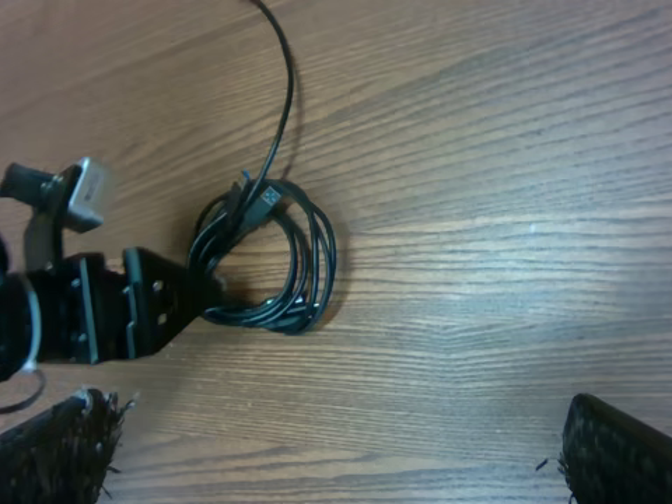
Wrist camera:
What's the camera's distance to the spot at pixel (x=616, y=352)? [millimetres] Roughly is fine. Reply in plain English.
The distance from the camera to the spot at pixel (x=616, y=352) is 270 millimeters.
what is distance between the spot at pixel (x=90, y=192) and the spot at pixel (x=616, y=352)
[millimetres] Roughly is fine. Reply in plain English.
Straight-line distance, the spot at pixel (x=90, y=192) to the spot at pixel (x=616, y=352): 348 millimeters.
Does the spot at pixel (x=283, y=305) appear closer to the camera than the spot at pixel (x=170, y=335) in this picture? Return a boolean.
False
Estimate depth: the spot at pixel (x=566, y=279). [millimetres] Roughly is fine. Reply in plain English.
The camera sees the spot at pixel (x=566, y=279) at a depth of 285 millimeters.
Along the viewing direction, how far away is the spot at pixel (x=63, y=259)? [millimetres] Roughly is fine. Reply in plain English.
The depth at the spot at pixel (x=63, y=259) is 288 millimeters.
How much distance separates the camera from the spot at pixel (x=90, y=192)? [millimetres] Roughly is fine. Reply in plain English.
The camera's distance to the spot at pixel (x=90, y=192) comes out to 301 millimeters.
